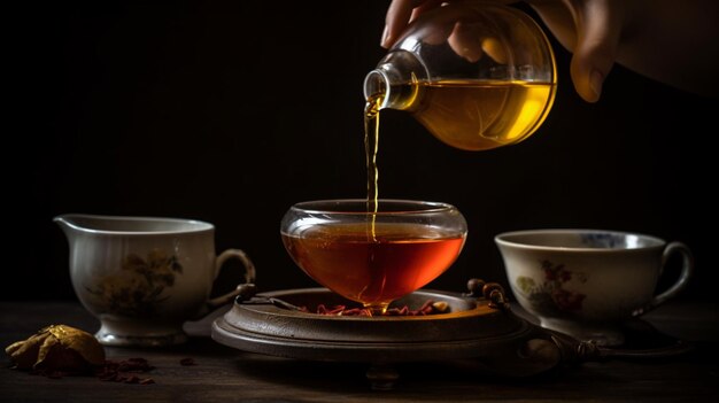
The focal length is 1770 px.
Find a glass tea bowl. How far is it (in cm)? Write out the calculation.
Pixel: (372, 245)
Edges: (283, 242), (462, 247)
Size in the image = √((462 − 283)² + (247 − 242)²) = 179 px
Real size ≈ 9.3 cm
Depth = focal length × real size ÷ size in the image = 1770 × 9.3 ÷ 179 = 92.0 cm
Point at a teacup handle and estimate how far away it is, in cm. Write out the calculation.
Pixel: (681, 277)
Edges: (639, 315), (688, 247)
Size in the image = √((688 − 639)² + (315 − 247)²) = 84 px
Real size ≈ 4.8 cm
Depth = focal length × real size ÷ size in the image = 1770 × 4.8 ÷ 84 = 101.1 cm
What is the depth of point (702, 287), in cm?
120.6
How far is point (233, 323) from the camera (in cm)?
93.0
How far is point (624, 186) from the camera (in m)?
1.196
